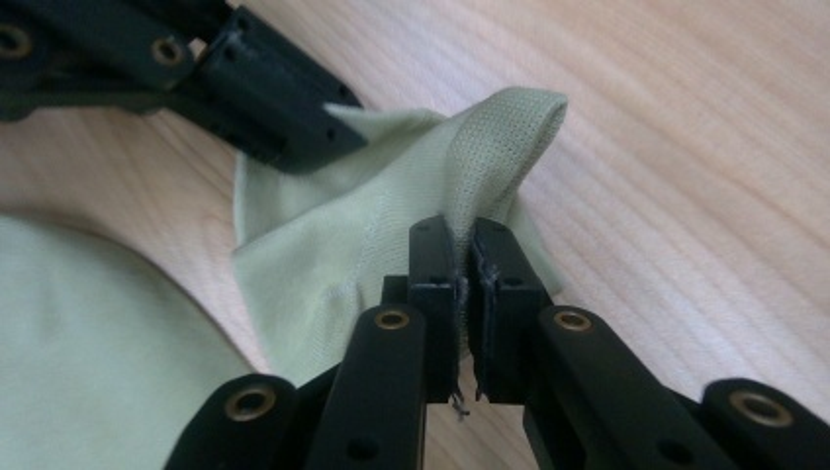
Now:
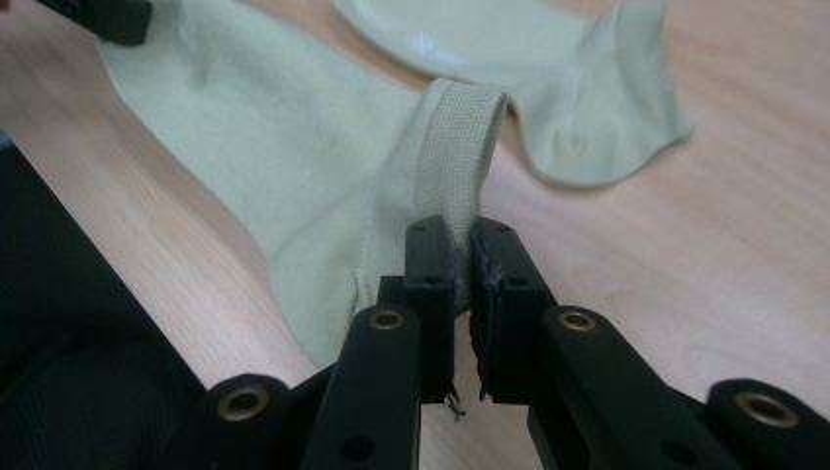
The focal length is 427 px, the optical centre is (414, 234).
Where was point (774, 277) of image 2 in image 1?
out of view
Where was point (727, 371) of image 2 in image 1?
out of view
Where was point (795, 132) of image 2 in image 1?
out of view
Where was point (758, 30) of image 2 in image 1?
out of view
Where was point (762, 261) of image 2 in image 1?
out of view
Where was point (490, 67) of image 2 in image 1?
hidden
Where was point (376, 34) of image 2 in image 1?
hidden
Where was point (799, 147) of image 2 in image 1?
out of view
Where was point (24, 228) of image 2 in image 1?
out of view
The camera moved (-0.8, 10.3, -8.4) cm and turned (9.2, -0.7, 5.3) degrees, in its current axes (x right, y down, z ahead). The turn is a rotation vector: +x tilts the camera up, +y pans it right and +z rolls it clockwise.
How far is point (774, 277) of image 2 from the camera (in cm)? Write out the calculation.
Match in image 1: out of view, so can't triangulate
Depth: about 15.9 cm
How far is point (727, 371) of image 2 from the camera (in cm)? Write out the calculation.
Match in image 1: out of view, so can't triangulate
Depth: about 14.8 cm
